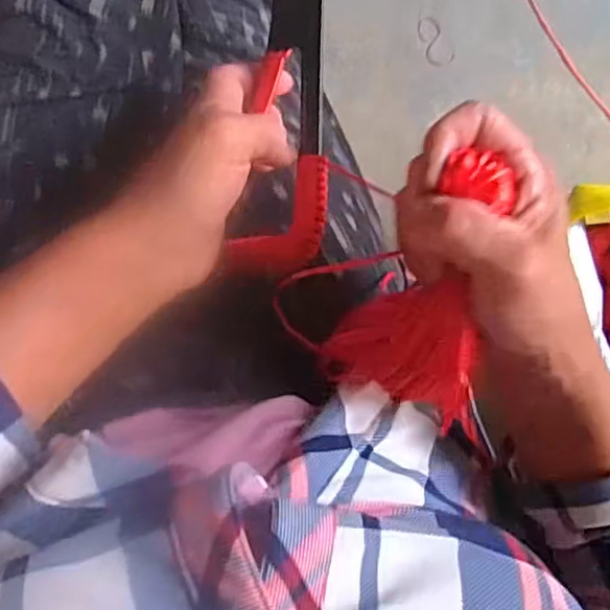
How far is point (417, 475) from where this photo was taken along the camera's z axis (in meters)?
0.346

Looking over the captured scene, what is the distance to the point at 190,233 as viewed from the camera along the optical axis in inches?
12.64

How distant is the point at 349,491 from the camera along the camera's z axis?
1.053 ft

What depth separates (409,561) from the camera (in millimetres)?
279

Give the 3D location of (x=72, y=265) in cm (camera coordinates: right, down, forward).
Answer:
(-9.9, -2.1, 30.3)

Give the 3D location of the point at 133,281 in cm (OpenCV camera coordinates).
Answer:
(-7.7, -1.4, 31.6)

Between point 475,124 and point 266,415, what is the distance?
6.96 inches

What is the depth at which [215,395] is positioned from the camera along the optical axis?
0.355 metres

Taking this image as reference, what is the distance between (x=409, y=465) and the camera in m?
0.349

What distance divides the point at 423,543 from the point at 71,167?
0.285m

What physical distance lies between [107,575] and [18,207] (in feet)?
0.687

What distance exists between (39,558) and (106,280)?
0.358ft

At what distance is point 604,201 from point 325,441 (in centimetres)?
36.2

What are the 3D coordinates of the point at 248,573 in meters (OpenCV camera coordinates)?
(-0.017, 0.090, 0.248)

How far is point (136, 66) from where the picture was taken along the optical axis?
42.3 cm

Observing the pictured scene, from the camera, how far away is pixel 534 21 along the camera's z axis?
69.8cm

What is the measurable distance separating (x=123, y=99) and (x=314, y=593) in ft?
1.012

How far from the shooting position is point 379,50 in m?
0.710
